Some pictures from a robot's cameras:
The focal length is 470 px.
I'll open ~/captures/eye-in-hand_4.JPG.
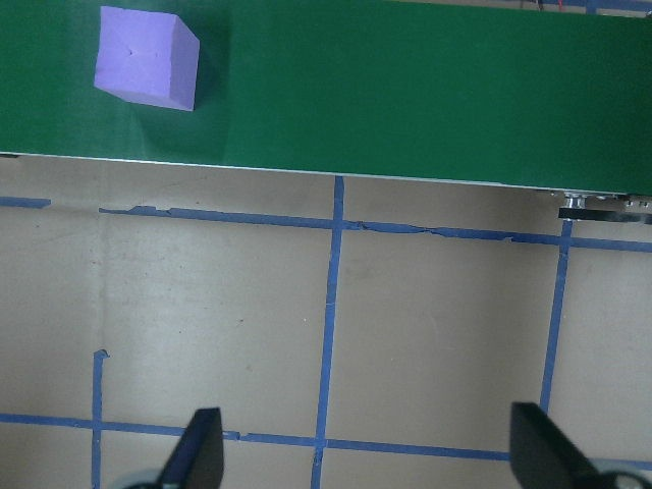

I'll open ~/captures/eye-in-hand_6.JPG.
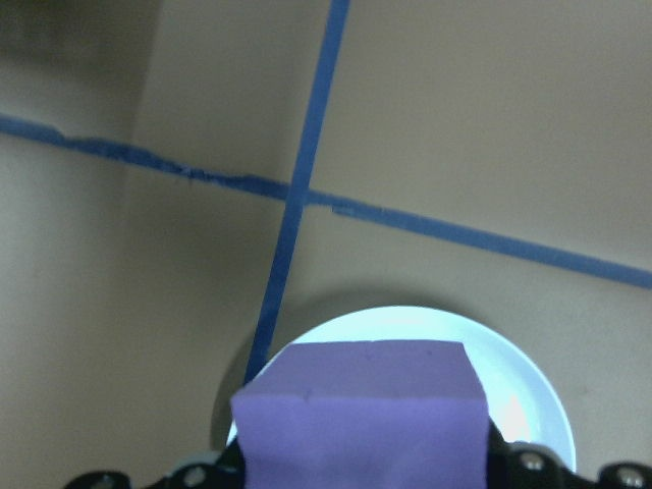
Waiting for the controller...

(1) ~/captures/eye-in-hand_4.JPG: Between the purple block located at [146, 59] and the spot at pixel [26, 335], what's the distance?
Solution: 13.7 inches.
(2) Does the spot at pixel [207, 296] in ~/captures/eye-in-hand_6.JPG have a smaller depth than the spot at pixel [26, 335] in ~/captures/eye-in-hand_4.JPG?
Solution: Yep.
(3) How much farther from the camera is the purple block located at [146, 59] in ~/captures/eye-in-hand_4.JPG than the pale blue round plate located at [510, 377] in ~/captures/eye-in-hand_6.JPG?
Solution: 4.3 inches.
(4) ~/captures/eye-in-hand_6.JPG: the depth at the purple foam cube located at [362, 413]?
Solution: 4.7 inches.
